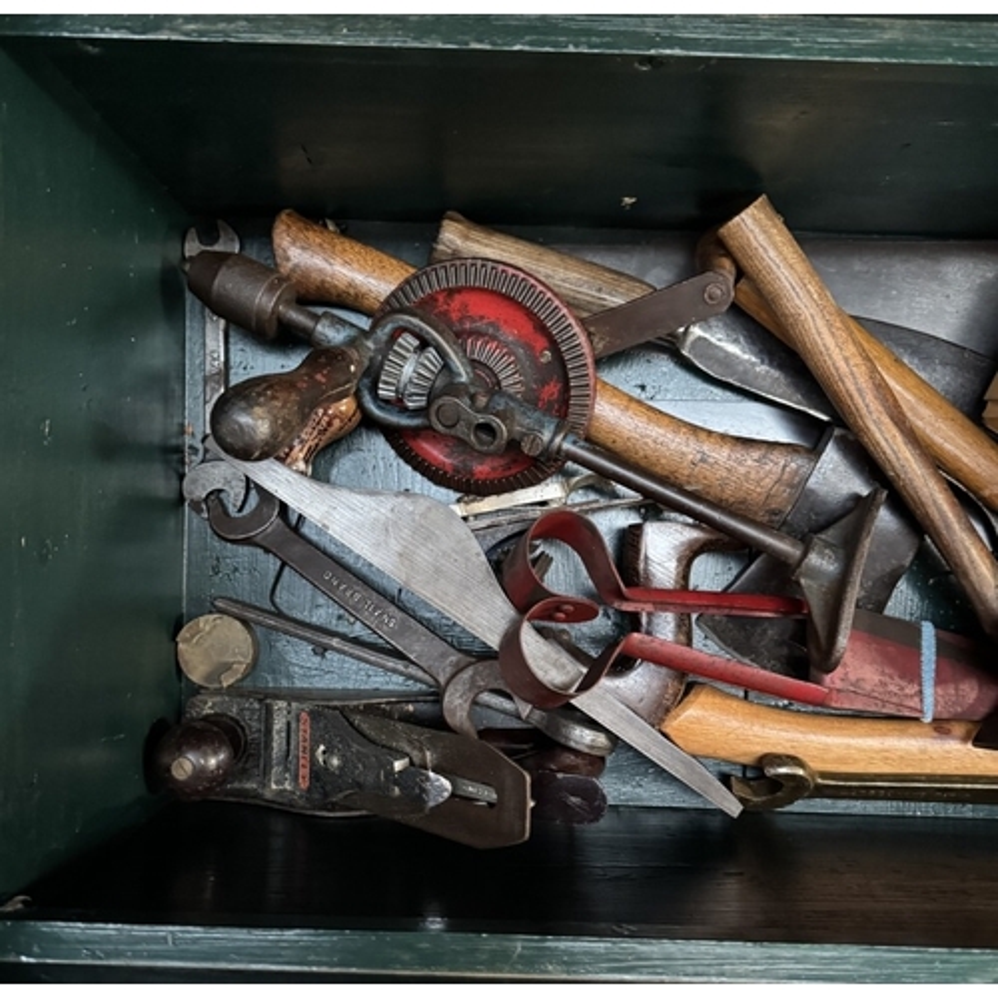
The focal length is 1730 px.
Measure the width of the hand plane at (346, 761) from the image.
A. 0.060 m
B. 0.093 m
A. 0.060 m
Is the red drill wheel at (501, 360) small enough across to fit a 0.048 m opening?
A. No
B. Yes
A. No
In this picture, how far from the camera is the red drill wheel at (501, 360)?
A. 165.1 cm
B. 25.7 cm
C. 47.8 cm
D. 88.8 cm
D. 88.8 cm
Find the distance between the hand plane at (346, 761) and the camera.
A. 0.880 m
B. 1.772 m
A. 0.880 m
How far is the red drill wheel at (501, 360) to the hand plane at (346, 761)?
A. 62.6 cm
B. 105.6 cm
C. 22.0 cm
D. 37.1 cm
C. 22.0 cm
